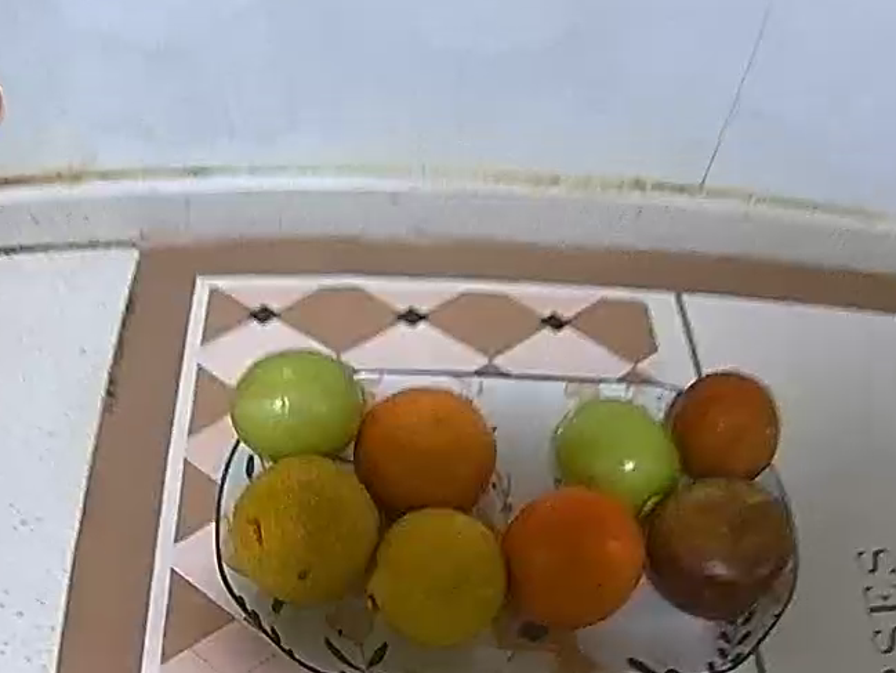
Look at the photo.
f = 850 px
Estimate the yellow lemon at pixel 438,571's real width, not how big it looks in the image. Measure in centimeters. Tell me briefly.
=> It measures about 5.4 cm.
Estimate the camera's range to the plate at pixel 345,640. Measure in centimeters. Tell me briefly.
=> About 36.3 cm.
